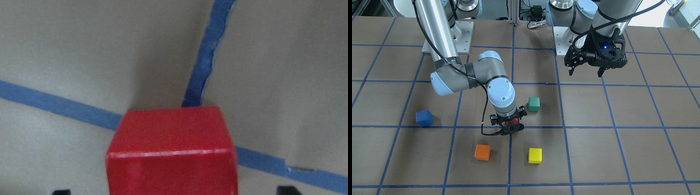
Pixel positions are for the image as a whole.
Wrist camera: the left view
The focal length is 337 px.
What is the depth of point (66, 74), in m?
0.173
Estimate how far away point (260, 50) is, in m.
0.160
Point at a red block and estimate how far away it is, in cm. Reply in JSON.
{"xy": [171, 183], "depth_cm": 12.6}
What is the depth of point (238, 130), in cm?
17.1
